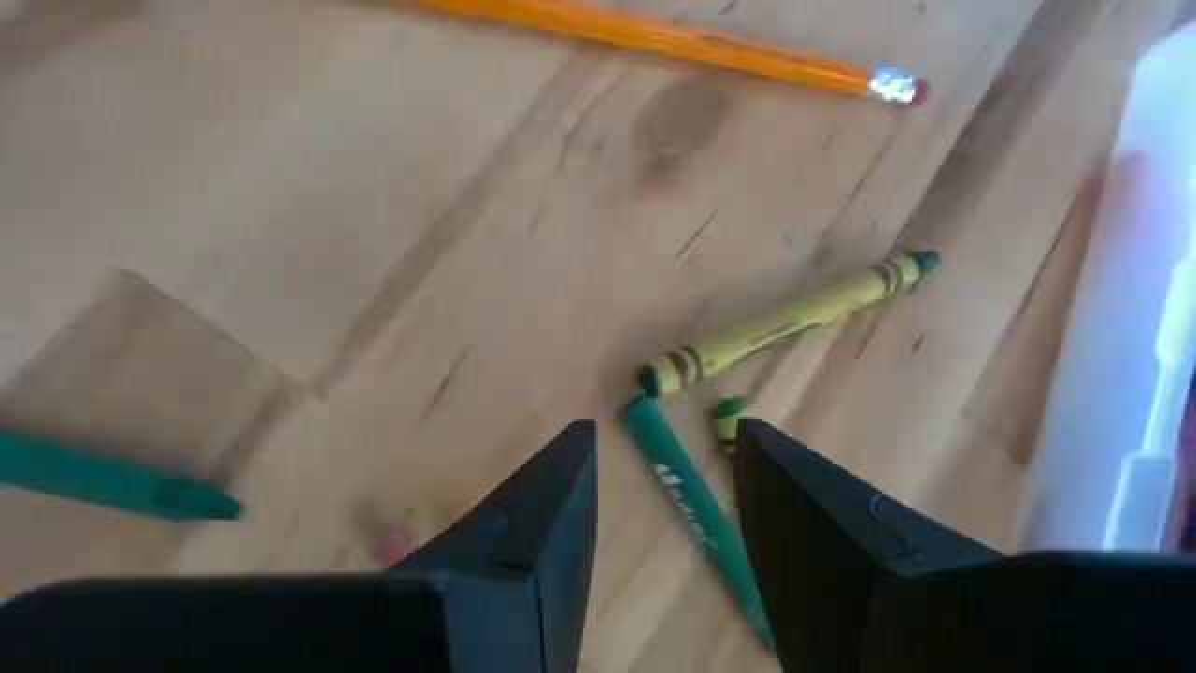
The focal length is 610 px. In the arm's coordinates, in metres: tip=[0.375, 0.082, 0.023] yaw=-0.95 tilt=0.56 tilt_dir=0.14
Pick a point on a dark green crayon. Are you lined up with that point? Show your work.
Dark green crayon: pixel (690, 509)
Where the gripper would land: (620, 436)
Offset right in the picture ≈ 0.016 m
Offset up in the picture ≈ -0.017 m
Picture right, in the arm's axes = (cos(yaw), sin(yaw)) = (cos(-0.95), sin(-0.95)) = (0.582, -0.813)
Picture up, in the arm's axes = (-sin(yaw), cos(yaw)) = (0.813, 0.582)
Move = offset right × picture right + offset up × picture up = 0.016 × (0.582, -0.813) + (-0.017) × (0.813, 0.582) = (-0.005, -0.023) m
Target = tip + move = (0.375, 0.082) + (-0.005, -0.023) = (0.370, 0.059) m
Distance to move = √((-0.005)² + (-0.023)²) = 0.024 m
Lined up (within 0.02 m)? 0.024 ≥ 0.02, so no
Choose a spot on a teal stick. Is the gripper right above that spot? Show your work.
Teal stick: pixel (113, 479)
Where the gripper would land: (620, 436)
Offset right in the picture ≈ -0.097 m
Offset up in the picture ≈ -0.007 m
Picture right, in the arm's axes = (cos(yaw), sin(yaw)) = (cos(-0.95), sin(-0.95)) = (0.582, -0.813)
Picture up, in the arm's axes = (-sin(yaw), cos(yaw)) = (0.813, 0.582)
Move = offset right × picture right + offset up × picture up = -0.097 × (0.582, -0.813) + (-0.007) × (0.813, 0.582) = (-0.062, 0.075) m
Target = tip + move = (0.375, 0.082) + (-0.062, 0.075) = (0.313, 0.157) m
Distance to move = √((-0.062)² + 0.075²) = 0.097 m
Lined up (within 0.02 m)? 0.097 ≥ 0.02, so no
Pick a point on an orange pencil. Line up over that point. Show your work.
Orange pencil: pixel (643, 30)
Where the gripper would land: (620, 436)
Offset right in the picture ≈ 0.003 m
Offset up in the picture ≈ 0.096 m
Picture right, in the arm's axes = (cos(yaw), sin(yaw)) = (cos(-0.95), sin(-0.95)) = (0.582, -0.813)
Picture up, in the arm's axes = (-sin(yaw), cos(yaw)) = (0.813, 0.582)
Move = offset right × picture right + offset up × picture up = 0.003 × (0.582, -0.813) + 0.096 × (0.813, 0.582) = (0.080, 0.053) m
Target = tip + move = (0.375, 0.082) + (0.080, 0.053) = (0.455, 0.135) m
Distance to move = √(0.080² + 0.053²) = 0.096 m
Lined up before moving (within 0.02 m)? 0.096 ≥ 0.02, so no
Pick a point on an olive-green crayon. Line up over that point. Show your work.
Olive-green crayon: pixel (795, 322)
Where the gripper would land: (620, 436)
Offset right in the picture ≈ 0.045 m
Offset up in the picture ≈ 0.028 m
Picture right, in the arm's axes = (cos(yaw), sin(yaw)) = (cos(-0.95), sin(-0.95)) = (0.582, -0.813)
Picture up, in the arm's axes = (-sin(yaw), cos(yaw)) = (0.813, 0.582)
Move = offset right × picture right + offset up × picture up = 0.045 × (0.582, -0.813) + 0.028 × (0.813, 0.582) = (0.049, -0.020) m
Target = tip + move = (0.375, 0.082) + (0.049, -0.020) = (0.424, 0.062) m
Distance to move = √(0.049² + (-0.020)²) = 0.053 m
Lined up before moving (within 0.02 m)? 0.053 ≥ 0.02, so no
